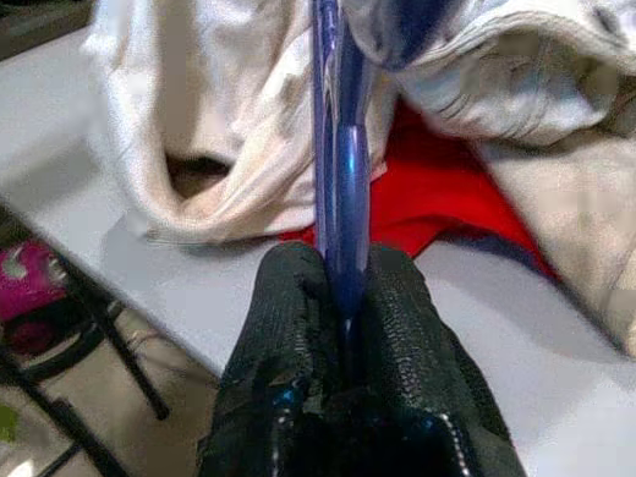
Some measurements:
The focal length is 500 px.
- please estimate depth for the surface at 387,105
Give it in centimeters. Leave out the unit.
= 25.9
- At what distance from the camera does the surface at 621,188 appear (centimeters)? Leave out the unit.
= 21.8
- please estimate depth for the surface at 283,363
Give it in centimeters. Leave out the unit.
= 6.1
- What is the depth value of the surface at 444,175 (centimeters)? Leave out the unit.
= 25.3
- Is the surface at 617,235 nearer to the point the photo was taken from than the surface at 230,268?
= Yep.
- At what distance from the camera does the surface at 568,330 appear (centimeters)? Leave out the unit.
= 22.3
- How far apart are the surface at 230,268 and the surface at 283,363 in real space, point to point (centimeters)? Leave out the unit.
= 22.7
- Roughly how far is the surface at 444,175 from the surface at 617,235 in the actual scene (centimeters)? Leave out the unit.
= 8.1
